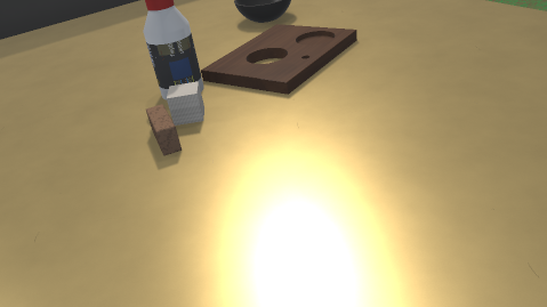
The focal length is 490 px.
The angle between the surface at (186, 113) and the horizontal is 90 degrees.
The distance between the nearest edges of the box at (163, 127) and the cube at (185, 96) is 0.2 in.
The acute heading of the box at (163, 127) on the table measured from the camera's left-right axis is 68 degrees.
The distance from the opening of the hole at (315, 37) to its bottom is 0.3 in.
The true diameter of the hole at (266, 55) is 2.1 in.
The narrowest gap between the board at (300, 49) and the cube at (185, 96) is 2.3 in.
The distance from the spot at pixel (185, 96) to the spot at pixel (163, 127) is 2.3 in.
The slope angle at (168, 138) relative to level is 90 degrees.
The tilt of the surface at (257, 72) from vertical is 88 degrees.
